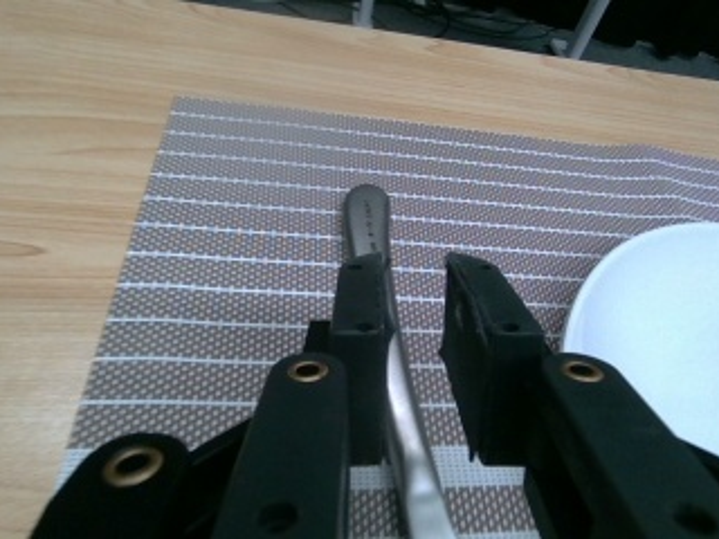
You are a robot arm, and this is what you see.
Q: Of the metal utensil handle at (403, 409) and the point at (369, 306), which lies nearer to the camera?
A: the point at (369, 306)
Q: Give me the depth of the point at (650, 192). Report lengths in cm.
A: around 23.0 centimetres
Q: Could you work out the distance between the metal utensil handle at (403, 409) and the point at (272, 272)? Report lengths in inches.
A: around 2.6 inches
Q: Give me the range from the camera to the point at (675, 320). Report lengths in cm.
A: around 17.3 centimetres
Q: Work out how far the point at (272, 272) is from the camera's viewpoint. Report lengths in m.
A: around 0.165 metres
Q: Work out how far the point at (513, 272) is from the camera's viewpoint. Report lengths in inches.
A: around 7.2 inches
